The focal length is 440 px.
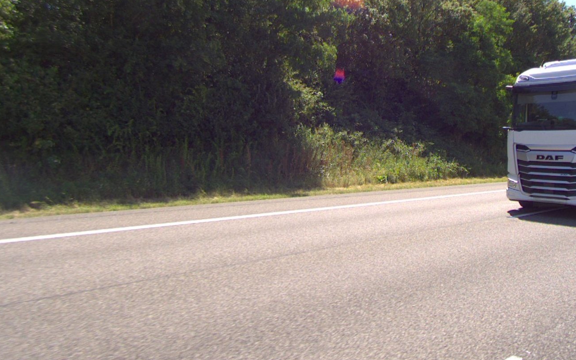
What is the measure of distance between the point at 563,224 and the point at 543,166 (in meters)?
2.23

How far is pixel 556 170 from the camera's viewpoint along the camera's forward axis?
31.4 ft

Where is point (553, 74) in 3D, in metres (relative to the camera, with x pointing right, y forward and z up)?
(7.07, 9.71, 2.45)

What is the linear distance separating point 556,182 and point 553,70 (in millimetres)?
2645

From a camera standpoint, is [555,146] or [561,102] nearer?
[555,146]

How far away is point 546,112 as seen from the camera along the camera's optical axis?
433 inches

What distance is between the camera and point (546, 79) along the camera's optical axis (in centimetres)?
985

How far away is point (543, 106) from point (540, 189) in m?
2.63

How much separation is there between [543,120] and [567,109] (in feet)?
7.35

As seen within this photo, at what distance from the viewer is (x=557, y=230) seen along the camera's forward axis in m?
7.62

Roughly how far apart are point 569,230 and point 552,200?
248 centimetres

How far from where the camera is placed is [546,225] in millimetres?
8122

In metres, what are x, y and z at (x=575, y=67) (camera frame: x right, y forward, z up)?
(7.38, 9.31, 2.53)

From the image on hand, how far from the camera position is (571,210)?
9.93m

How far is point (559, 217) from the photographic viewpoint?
357 inches

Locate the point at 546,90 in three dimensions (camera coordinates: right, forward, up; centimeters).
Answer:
(708, 998, 214)

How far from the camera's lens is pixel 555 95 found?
386 inches

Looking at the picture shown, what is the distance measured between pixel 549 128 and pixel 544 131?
0.16 m

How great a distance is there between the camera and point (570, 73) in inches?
369
